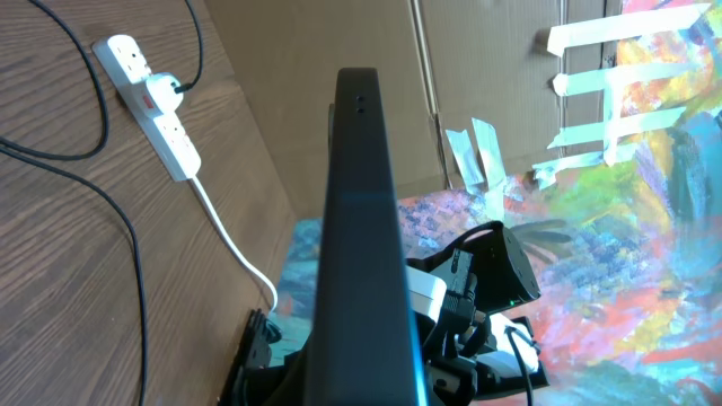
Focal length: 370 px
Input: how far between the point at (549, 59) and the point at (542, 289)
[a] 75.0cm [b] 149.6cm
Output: [a]
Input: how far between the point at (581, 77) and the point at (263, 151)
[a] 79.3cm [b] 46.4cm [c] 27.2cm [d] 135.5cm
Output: [a]
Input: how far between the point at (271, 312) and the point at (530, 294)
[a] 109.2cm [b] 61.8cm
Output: [b]
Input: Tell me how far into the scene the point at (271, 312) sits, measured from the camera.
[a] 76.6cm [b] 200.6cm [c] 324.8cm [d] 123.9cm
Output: [a]
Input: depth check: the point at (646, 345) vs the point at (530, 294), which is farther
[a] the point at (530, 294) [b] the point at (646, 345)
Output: [b]
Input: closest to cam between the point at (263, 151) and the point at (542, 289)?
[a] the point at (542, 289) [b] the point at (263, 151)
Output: [b]
